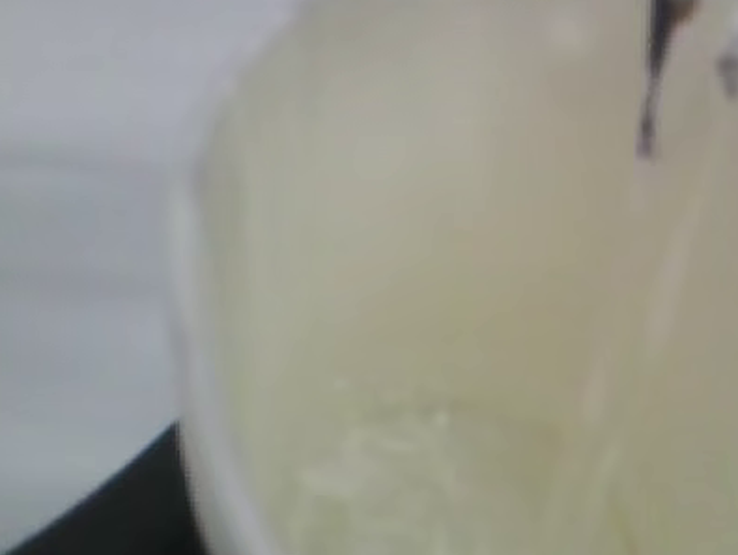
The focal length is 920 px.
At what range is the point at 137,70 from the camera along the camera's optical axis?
30.0cm

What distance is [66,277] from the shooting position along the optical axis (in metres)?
0.241

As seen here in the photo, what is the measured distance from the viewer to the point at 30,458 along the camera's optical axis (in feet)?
0.683

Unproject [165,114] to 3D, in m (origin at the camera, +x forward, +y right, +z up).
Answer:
(0.287, -0.062, 0.050)

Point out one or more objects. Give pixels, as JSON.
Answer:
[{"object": "shallow pool", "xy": [454, 527]}]

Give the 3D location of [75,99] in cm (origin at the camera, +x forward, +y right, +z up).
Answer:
(28.7, -8.9, 5.4)

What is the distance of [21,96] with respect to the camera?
0.285 meters

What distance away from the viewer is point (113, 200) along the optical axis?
0.261 m

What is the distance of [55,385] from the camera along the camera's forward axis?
221 millimetres

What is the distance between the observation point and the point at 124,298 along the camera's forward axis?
23.9 centimetres

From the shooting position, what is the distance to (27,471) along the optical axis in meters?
0.206
